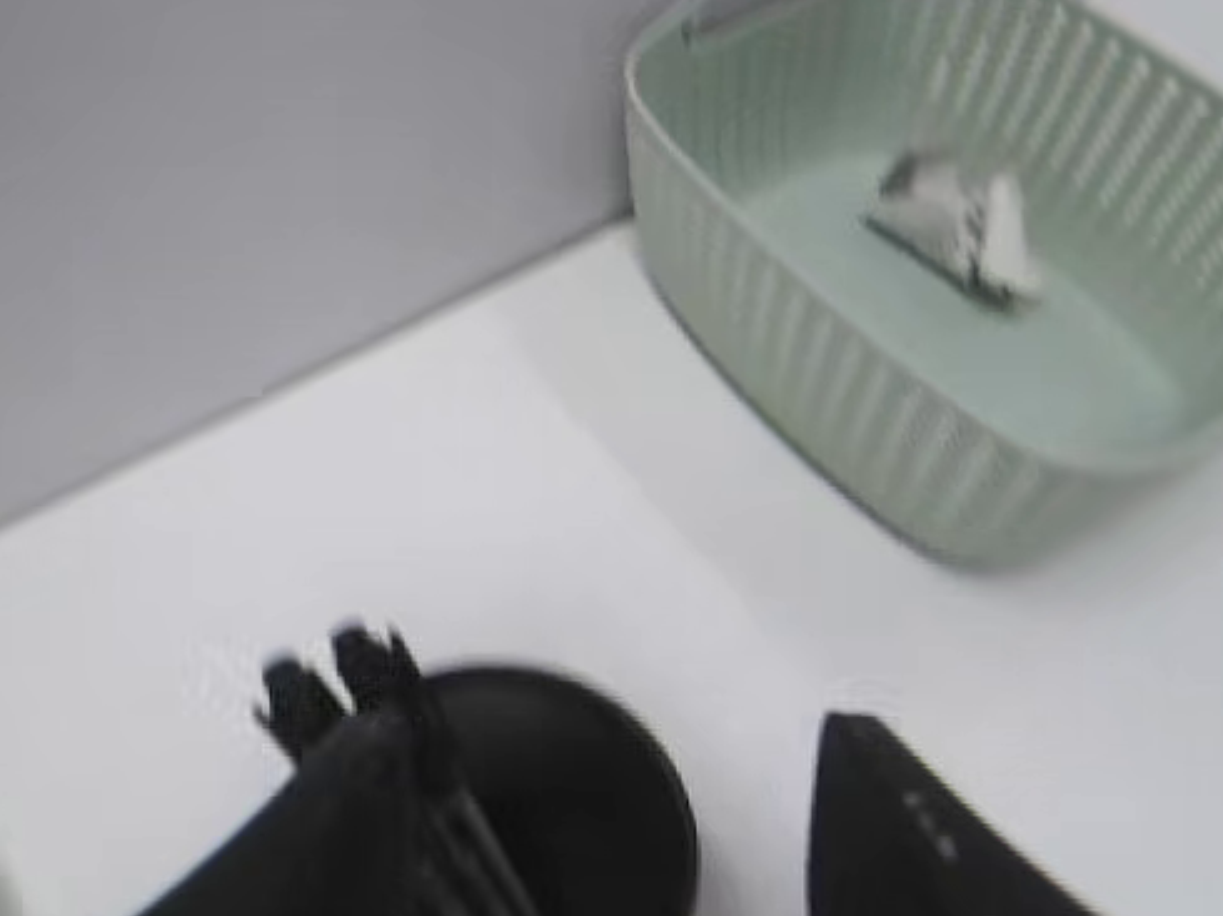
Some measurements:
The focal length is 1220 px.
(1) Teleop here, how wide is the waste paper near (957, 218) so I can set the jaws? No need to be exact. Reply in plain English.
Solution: That'd be about 4cm.
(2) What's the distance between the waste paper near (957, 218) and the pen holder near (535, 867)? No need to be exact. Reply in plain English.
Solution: Estimated: 29cm.
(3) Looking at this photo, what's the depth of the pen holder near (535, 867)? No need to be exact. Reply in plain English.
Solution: Somewhere near 25cm.
